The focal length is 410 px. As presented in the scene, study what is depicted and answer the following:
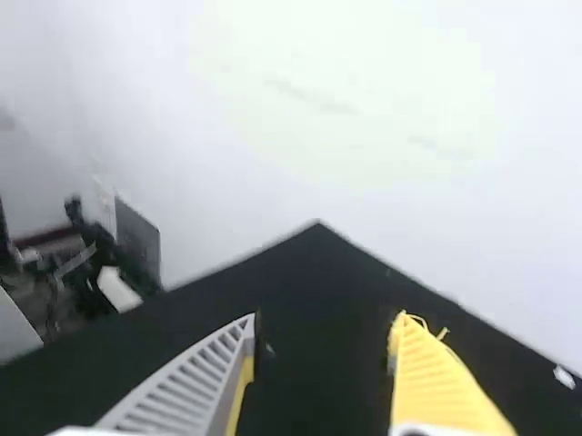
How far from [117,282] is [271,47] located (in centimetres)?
95.3

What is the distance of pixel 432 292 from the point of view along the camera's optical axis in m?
0.681

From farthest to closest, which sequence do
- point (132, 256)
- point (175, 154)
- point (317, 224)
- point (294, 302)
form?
point (132, 256), point (175, 154), point (317, 224), point (294, 302)

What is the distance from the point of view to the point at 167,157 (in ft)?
3.855

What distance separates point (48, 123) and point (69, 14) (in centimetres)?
41.4

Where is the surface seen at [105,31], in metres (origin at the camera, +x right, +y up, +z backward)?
(-0.511, 0.535, -1.208)

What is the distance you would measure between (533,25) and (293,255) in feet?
1.514

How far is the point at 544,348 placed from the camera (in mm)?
593

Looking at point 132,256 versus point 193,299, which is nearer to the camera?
point 193,299

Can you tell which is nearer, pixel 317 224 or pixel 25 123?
pixel 317 224

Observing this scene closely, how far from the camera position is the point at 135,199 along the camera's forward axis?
54.59 inches

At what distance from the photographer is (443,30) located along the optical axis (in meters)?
0.568

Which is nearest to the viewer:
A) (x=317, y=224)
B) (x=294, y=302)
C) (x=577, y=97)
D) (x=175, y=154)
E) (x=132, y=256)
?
(x=577, y=97)

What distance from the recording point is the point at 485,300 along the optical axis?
25.14 inches

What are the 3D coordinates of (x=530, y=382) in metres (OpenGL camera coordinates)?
(0.329, -0.221, -0.544)

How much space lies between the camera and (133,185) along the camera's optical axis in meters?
1.374

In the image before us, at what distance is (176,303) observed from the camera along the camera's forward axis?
57.7 cm

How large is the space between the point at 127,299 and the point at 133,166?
42.9 centimetres

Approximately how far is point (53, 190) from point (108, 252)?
0.396 meters

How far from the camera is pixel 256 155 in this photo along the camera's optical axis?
913mm

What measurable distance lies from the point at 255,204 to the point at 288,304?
39.8 cm

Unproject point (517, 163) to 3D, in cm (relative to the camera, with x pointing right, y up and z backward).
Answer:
(31.7, 6.8, -55.5)

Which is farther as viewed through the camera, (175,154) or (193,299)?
(175,154)
